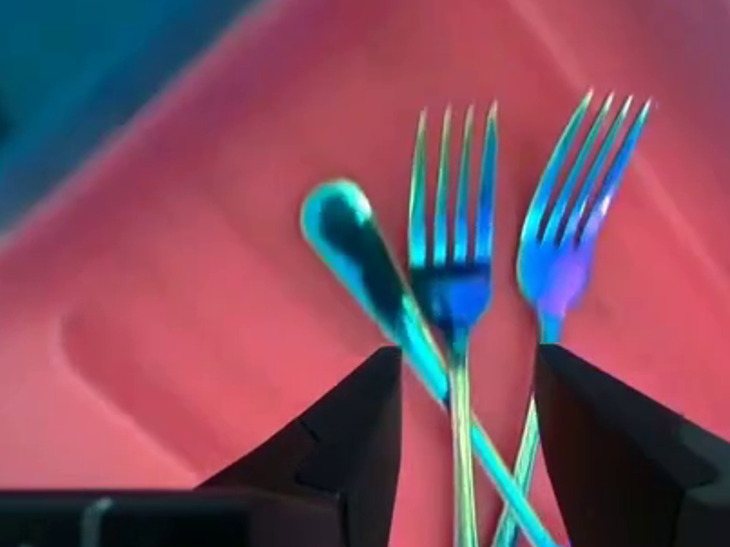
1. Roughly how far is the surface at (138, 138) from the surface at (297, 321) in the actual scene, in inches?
Approximately 2.6 in.
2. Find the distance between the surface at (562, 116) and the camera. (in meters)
I'd say 0.172 m.
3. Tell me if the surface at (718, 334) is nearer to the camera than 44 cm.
Yes
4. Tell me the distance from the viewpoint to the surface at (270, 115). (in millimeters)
165 mm, roughly.
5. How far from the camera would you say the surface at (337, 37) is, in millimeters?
Around 162 mm.
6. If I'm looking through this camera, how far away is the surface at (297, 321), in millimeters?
The depth is 179 mm.
